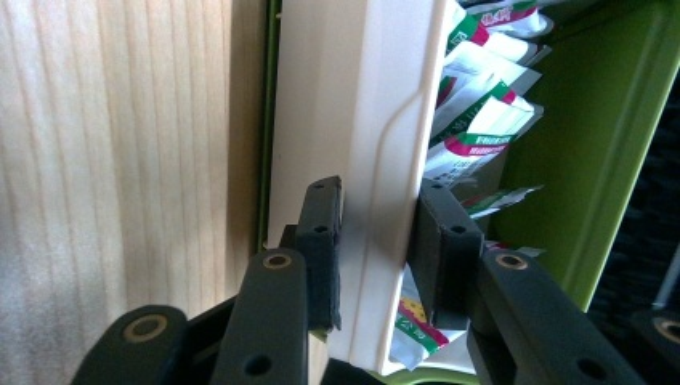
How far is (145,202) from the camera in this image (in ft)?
0.28

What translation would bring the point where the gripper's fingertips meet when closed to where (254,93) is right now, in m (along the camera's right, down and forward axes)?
(-0.040, -0.042, 0.015)

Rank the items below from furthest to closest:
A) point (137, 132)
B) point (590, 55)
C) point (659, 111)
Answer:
point (590, 55) > point (659, 111) > point (137, 132)

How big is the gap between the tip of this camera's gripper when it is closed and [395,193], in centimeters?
2.8

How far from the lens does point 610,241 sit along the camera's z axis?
120 mm

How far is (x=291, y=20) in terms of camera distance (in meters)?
0.12

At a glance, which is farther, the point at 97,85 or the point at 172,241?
the point at 172,241

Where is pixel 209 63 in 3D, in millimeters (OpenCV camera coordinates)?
(-37, -36, 97)

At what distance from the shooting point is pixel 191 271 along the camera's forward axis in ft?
0.36

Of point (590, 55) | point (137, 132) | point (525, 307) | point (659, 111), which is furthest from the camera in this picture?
point (590, 55)

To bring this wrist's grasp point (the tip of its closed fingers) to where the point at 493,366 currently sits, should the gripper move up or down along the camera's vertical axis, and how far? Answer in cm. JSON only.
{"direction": "down", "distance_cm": 2.5}

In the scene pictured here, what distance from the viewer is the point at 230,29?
0.10 metres

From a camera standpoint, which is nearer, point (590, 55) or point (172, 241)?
point (172, 241)

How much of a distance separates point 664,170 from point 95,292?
252.7cm

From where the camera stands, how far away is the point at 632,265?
2038mm

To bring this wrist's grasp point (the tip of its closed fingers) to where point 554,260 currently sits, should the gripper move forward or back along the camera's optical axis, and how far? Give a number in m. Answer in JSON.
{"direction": "forward", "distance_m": 0.023}

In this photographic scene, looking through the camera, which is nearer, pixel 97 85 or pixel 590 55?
pixel 97 85

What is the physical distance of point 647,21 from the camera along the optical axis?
110mm

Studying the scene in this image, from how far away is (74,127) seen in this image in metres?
0.06

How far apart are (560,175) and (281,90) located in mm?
118

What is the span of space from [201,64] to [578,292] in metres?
0.14

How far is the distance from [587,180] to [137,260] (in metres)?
0.15

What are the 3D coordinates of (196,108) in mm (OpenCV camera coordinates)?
(-40, -23, 96)

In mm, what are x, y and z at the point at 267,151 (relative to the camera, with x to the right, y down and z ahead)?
(-28, -16, 134)

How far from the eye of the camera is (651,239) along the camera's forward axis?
1.97 m

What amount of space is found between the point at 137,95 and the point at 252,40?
5.4cm

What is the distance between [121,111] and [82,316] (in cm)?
4.4
